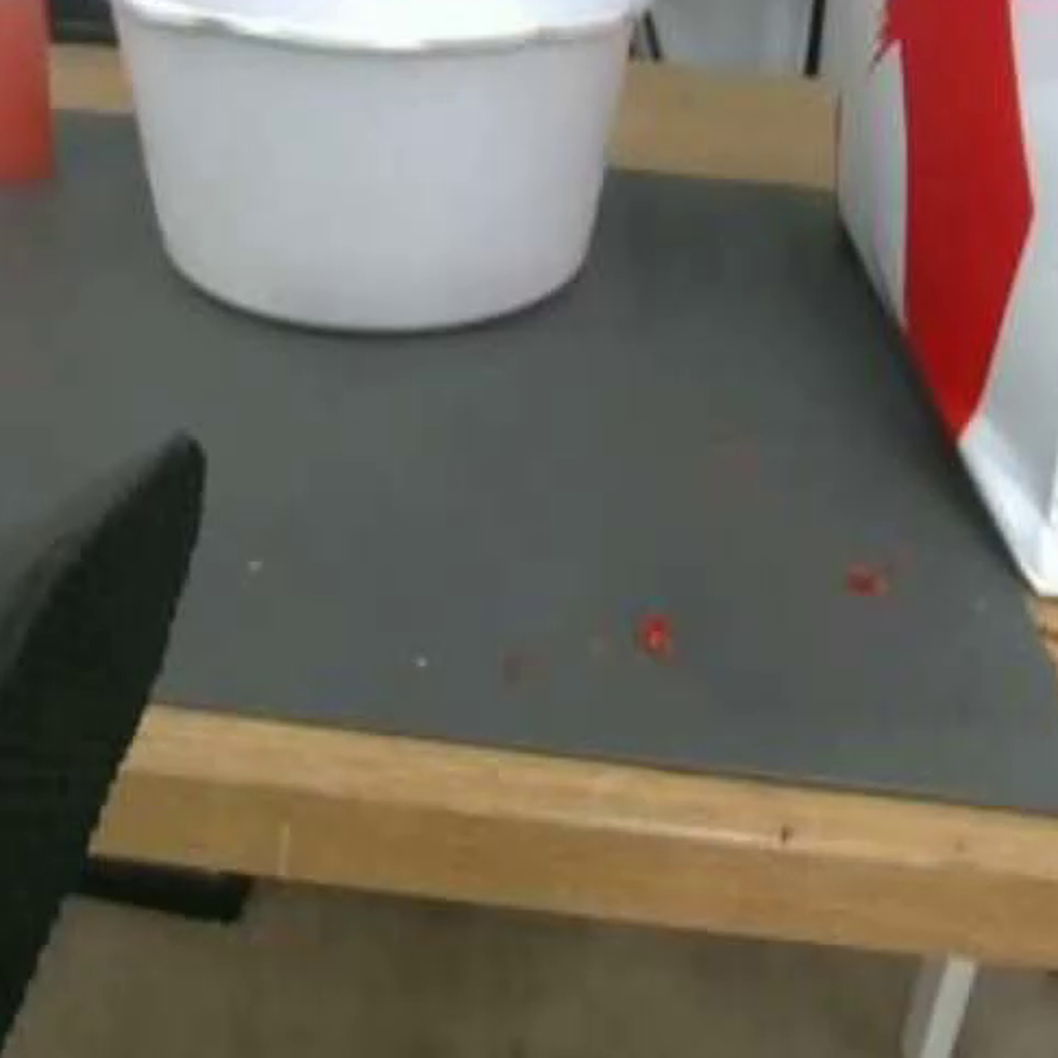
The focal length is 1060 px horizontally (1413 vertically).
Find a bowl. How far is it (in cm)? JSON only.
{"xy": [373, 96], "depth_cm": 35.8}
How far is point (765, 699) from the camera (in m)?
0.252
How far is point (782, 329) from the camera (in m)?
0.435
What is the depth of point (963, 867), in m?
0.215
